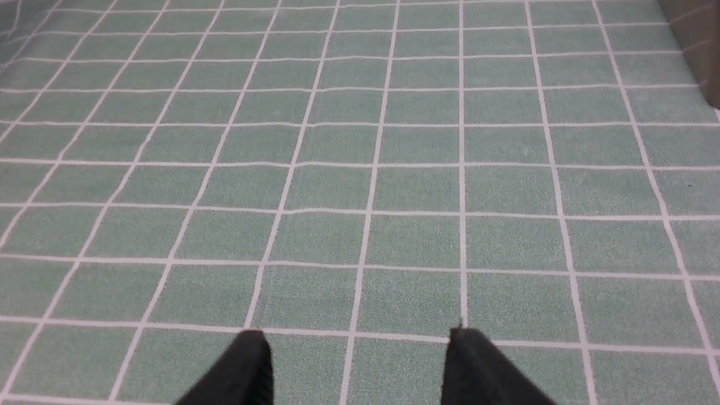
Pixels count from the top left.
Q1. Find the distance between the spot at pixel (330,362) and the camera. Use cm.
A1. 28 centimetres.

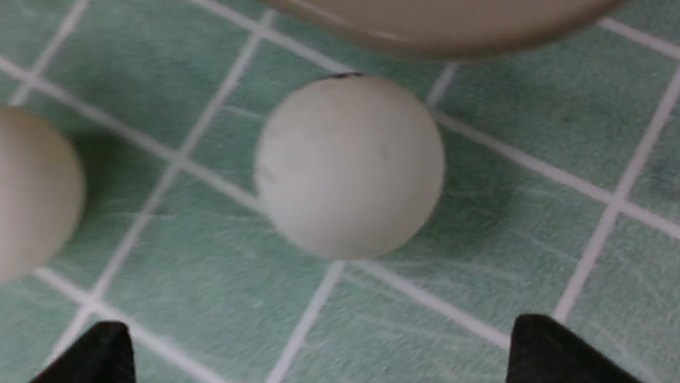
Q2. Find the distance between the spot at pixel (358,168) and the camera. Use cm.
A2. 15 centimetres.

